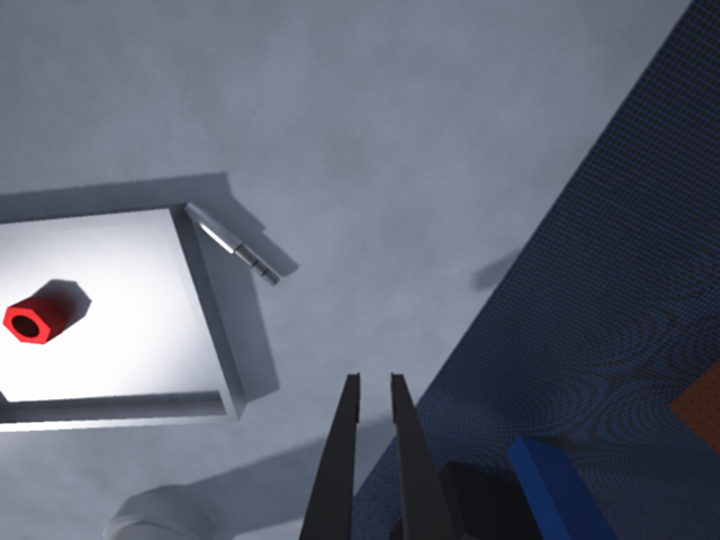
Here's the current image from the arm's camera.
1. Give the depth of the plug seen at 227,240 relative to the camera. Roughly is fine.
0.17 meters
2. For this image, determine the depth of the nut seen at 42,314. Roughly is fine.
0.19 meters
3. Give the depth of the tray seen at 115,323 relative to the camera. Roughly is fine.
0.21 meters
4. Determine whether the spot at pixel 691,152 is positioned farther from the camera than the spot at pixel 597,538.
no
